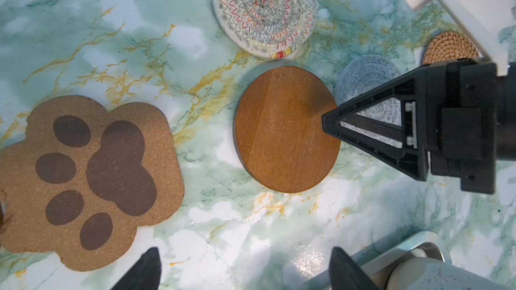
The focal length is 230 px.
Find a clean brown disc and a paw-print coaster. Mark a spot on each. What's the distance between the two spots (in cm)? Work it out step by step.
Clean brown disc: at (288, 152), depth ≈ 21.3 cm
Paw-print coaster: at (88, 180), depth ≈ 17.1 cm
Gap across the image ≈ 15.8 cm
Depth gap = 21.3 - 17.1 = 4.2 cm
Distance = sqrt(gap across the image^2 + depth gap^2) = sqrt(15.8^2 + 4.2^2) = 16.3 cm
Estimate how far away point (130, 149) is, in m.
0.180
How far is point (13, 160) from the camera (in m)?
0.160
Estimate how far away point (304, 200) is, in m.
0.227
